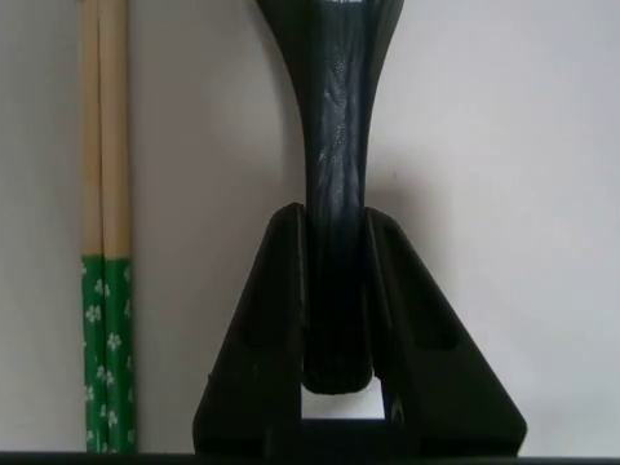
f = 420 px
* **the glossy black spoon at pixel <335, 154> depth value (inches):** 5
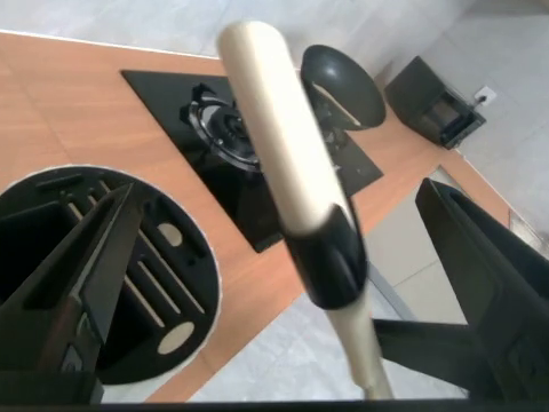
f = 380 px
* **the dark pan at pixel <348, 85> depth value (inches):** 41
